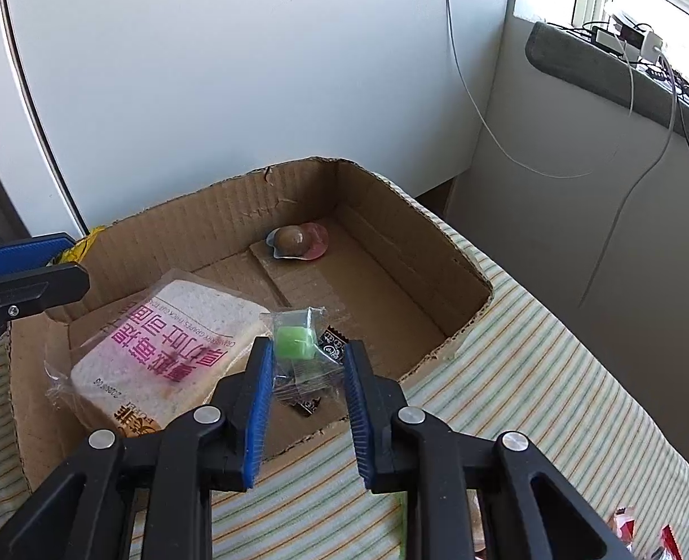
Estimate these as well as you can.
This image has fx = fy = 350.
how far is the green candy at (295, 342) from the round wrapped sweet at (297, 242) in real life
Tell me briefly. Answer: Somewhere around 5.7 in.
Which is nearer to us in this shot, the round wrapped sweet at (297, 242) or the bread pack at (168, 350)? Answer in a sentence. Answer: The bread pack is closest.
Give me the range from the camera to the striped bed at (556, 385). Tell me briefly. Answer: About 8.1 in.
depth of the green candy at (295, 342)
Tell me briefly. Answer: Close to 4.4 in.
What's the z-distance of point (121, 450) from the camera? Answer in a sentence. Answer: Point (121, 450) sits about 2.3 in away.
